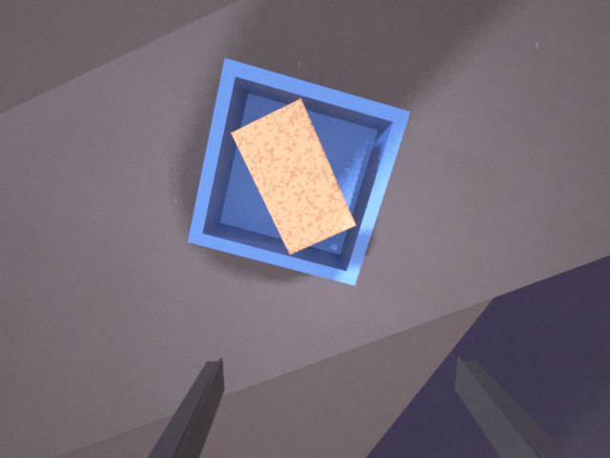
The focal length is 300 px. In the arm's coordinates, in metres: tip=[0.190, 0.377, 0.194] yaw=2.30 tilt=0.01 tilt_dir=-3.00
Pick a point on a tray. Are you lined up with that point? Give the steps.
Tray: at (346, 144)
Going straight down, the gripper lands at: (321, 260)
Offset right in the image ≈ 0.017 m
Offset up in the image ≈ 0.082 m
Image right, in the arm's axes = (cos(yaw), sin(yaw)) = (cos(2.30), sin(2.30)) = (-0.666, 0.746)
Image up, in the arm's axes = (-sin(yaw), cos(yaw)) = (-0.746, -0.666)
Move = offset right · image right + offset up · image up = 0.017 · (-0.666, 0.746) + 0.082 · (-0.746, -0.666) = (-0.072, -0.042) m
Goal = tip + move = (0.190, 0.377) + (-0.072, -0.042) = (0.118, 0.335) m
Distance to move = √((-0.072)² + (-0.042)²) = 0.083 m
Lined up (within 0.02 m)? 0.083 ≥ 0.02, so no
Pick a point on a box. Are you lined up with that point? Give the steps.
Box: at (294, 176)
Going straight down, the gripper lands at: (321, 260)
Offset right in the image ≈ -0.017 m
Offset up in the image ≈ 0.062 m
Image right, in the arm's axes = (cos(yaw), sin(yaw)) = (cos(2.30), sin(2.30)) = (-0.666, 0.746)
Image up, in the arm's axes = (-sin(yaw), cos(yaw)) = (-0.746, -0.666)
Move = offset right · image right + offset up · image up = -0.017 · (-0.666, 0.746) + 0.062 · (-0.746, -0.666) = (-0.035, -0.054) m
Goal = tip + move = (0.190, 0.377) + (-0.035, -0.054) = (0.155, 0.323) m
Distance to move = √((-0.035)² + (-0.054)²) = 0.064 m
Lined up (within 0.02 m)? 0.064 ≥ 0.02, so no
